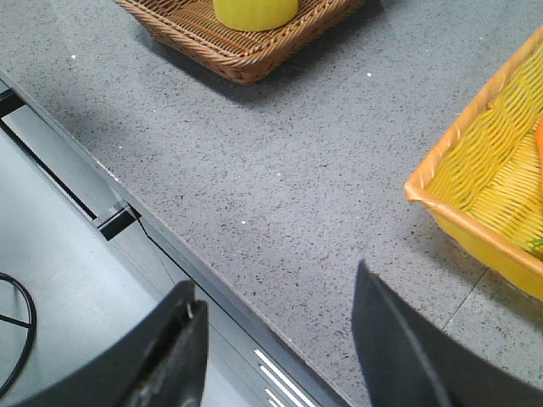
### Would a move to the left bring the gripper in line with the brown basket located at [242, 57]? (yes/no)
yes

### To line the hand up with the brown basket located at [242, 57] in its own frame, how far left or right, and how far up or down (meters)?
left 0.031 meters, up 0.052 meters

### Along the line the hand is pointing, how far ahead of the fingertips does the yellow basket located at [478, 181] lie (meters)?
around 0.239 meters

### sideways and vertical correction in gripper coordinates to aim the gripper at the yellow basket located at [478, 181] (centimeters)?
right 17.2 centimeters, down 4.4 centimeters

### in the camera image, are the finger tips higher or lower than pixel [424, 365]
higher

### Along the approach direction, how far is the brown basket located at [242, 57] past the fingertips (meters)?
around 0.332 meters

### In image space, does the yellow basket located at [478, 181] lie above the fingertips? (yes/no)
yes

